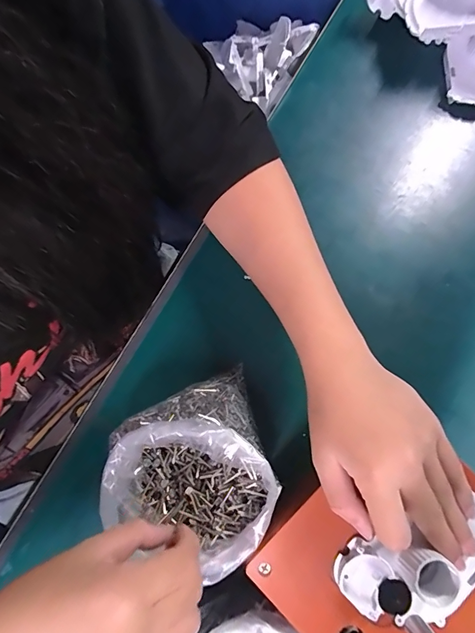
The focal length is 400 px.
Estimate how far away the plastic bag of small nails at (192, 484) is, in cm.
28.4
